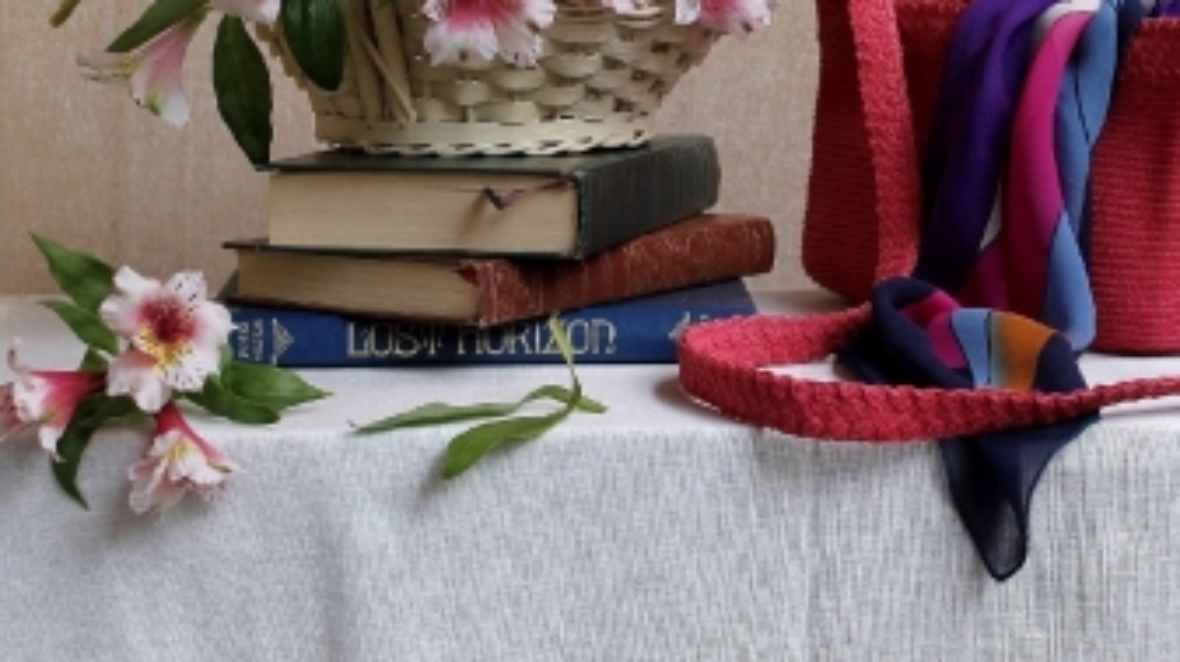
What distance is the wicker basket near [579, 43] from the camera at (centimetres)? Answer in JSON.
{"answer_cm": 120.0}
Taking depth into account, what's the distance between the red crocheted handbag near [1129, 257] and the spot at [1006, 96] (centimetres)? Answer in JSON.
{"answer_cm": 8.2}
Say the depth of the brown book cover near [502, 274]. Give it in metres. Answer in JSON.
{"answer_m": 1.143}
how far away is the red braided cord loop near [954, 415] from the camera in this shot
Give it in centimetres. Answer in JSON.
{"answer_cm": 108.4}
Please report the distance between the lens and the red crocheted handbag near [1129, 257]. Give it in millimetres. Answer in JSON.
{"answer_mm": 1211}
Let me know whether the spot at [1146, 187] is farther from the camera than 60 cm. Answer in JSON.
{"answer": true}
